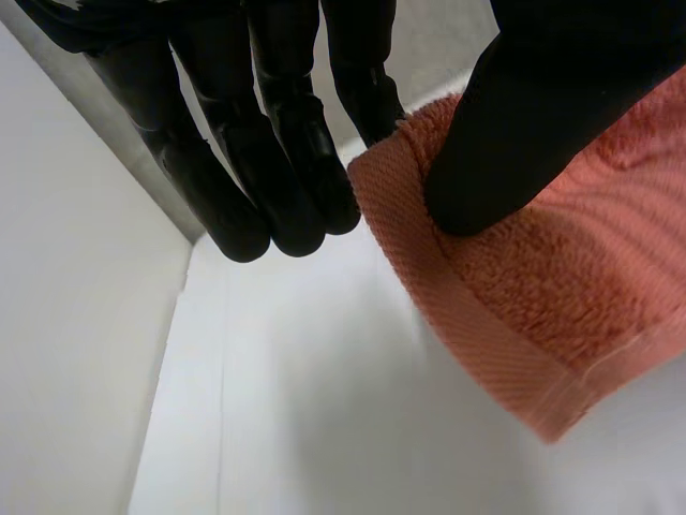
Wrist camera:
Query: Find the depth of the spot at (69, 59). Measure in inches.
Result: The spot at (69, 59) sits about 20.4 in away.
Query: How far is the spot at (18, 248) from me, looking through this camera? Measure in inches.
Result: Around 13.1 in.
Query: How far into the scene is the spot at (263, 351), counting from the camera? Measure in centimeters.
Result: Approximately 33.7 cm.
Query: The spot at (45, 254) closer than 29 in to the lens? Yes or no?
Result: yes
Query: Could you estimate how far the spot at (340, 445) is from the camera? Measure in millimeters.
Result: I'd estimate 237 mm.
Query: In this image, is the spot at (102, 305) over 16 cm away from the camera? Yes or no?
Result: yes
